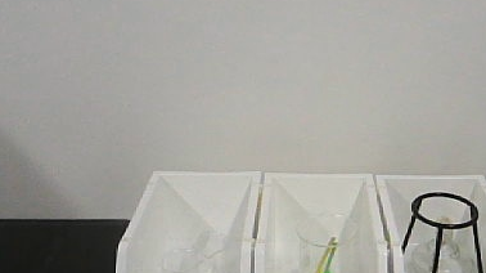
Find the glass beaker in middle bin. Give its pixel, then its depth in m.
(324, 271), 0.818 m
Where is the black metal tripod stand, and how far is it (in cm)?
(415, 216), 89.9 cm
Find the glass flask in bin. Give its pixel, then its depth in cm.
(453, 265), 85.6 cm
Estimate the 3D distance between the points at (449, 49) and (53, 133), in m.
0.59
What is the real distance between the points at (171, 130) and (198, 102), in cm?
6.1
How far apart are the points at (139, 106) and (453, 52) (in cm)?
45.5
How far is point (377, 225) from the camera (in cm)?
78.5
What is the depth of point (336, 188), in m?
0.90
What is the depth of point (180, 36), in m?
0.88
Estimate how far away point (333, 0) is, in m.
0.86
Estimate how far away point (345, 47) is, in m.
0.89
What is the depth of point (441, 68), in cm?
89.3
